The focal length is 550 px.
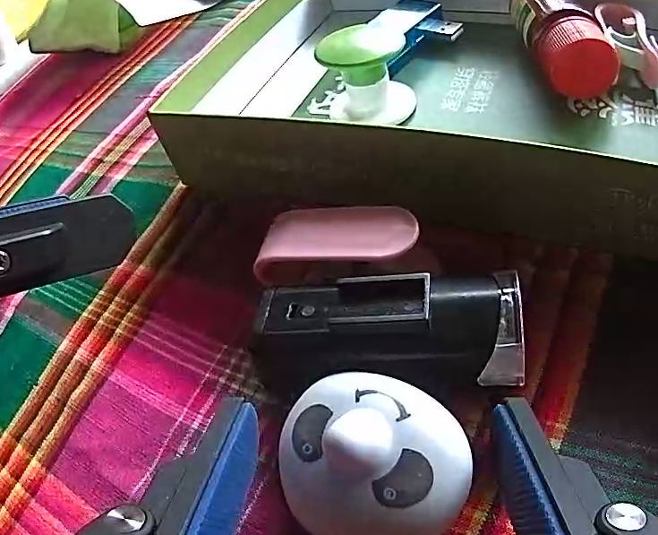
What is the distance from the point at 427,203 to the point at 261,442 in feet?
0.27

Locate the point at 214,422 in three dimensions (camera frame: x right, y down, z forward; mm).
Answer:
(-24, 31, 107)

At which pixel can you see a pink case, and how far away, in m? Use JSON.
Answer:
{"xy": [337, 237], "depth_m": 0.146}

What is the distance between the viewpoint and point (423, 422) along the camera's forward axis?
0.11 meters

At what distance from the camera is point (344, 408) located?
0.11 m

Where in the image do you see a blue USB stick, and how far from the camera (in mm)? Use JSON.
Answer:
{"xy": [418, 19], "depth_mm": 224}

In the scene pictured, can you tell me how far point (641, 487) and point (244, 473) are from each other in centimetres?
8.9

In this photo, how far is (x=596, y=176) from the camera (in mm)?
126

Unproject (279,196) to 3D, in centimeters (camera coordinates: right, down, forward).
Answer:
(-1.7, -2.4, 19.0)

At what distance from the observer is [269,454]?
0.14 m

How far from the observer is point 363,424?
0.352ft

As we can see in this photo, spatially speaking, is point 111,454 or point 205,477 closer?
point 205,477

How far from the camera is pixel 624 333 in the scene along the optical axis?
130 millimetres

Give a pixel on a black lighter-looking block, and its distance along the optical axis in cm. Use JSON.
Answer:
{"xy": [391, 322], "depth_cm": 12.6}

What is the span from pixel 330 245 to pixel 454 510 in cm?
7.4

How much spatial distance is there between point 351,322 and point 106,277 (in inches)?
4.36

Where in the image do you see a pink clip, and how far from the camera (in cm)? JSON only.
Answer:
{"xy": [633, 30], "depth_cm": 18.9}

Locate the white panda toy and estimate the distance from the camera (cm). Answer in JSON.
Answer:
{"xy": [373, 470], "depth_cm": 10.3}

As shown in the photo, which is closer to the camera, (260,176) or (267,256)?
(267,256)

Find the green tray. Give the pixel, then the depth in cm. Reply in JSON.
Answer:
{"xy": [517, 192], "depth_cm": 14.3}

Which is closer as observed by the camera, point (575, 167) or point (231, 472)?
point (231, 472)

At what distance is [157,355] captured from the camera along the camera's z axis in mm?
165

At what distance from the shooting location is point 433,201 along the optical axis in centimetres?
16.0
